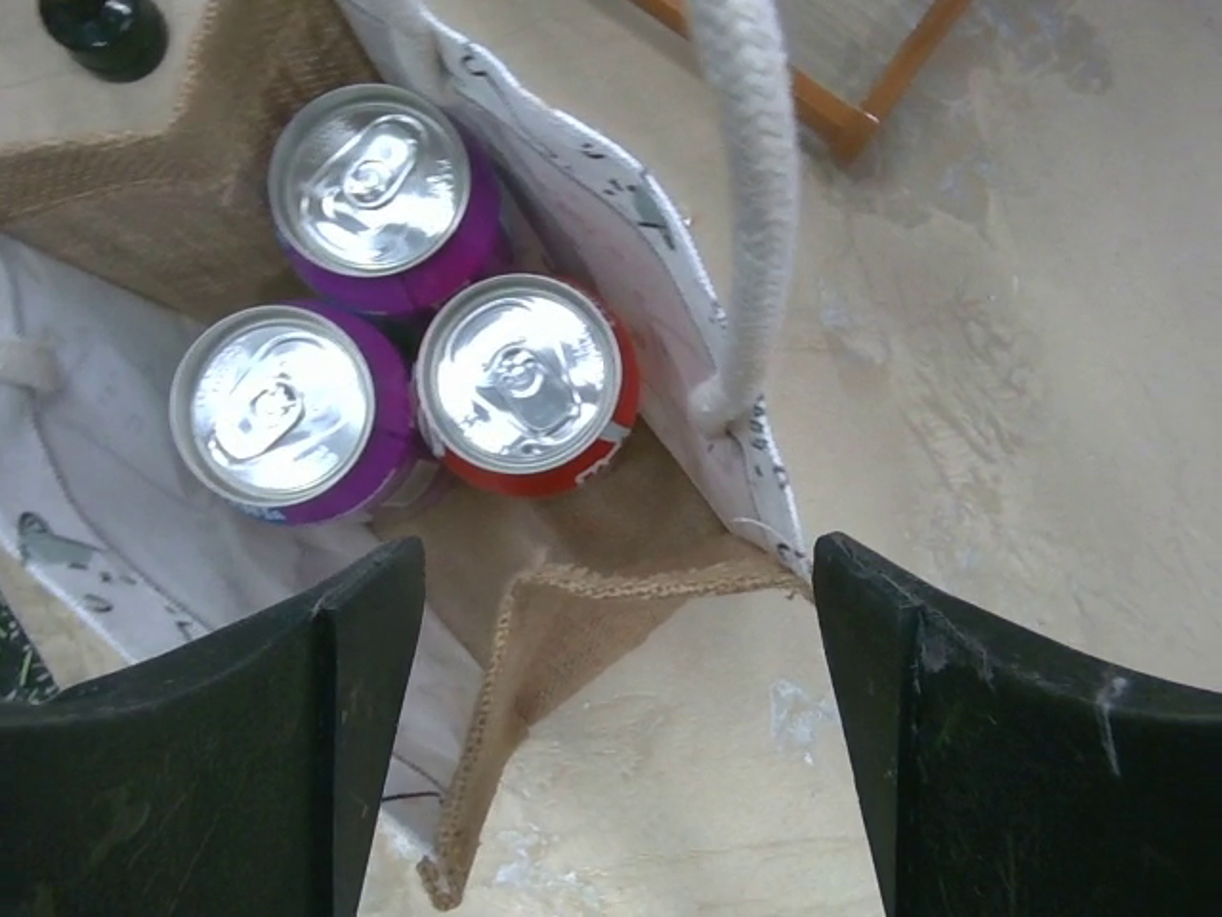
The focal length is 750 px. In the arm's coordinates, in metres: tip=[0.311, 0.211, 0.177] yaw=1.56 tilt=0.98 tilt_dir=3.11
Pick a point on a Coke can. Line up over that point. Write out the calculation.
Coke can: at (527, 377)
Going straight down, the gripper lands at: (610, 540)
Gap right in the image ≈ -0.023 m
Gap up in the image ≈ 0.045 m
Image right, in the arm's axes = (cos(yaw), sin(yaw)) = (cos(1.56), sin(1.56)) = (0.011, 1.000)
Image up, in the arm's axes = (-sin(yaw), cos(yaw)) = (-1.000, 0.011)
Move = gap right × image right + gap up × image up = -0.023 × (0.011, 1.000) + 0.045 × (-1.000, 0.011) = (-0.045, -0.023) m
Goal = tip + move = (0.311, 0.211) + (-0.045, -0.023) = (0.266, 0.188) m
Length of the move = √((-0.045)² + (-0.023)²) = 0.051 m
Lined up before moving (within 0.02 m)? 0.051 ≥ 0.02, so no
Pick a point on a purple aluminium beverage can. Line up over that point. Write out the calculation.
Purple aluminium beverage can: at (384, 199)
Going straight down, the gripper lands at: (610, 540)
Gap right in the image ≈ -0.062 m
Gap up in the image ≈ 0.092 m
Image right, in the arm's axes = (cos(yaw), sin(yaw)) = (cos(1.56), sin(1.56)) = (0.011, 1.000)
Image up, in the arm's axes = (-sin(yaw), cos(yaw)) = (-1.000, 0.011)
Move = gap right × image right + gap up × image up = -0.062 × (0.011, 1.000) + 0.092 × (-1.000, 0.011) = (-0.093, -0.061) m
Goal = tip + move = (0.311, 0.211) + (-0.093, -0.061) = (0.218, 0.150) m
Length of the move = √((-0.093)² + (-0.061)²) = 0.111 m
Lined up before moving (within 0.02 m)? 0.111 ≥ 0.02, so no
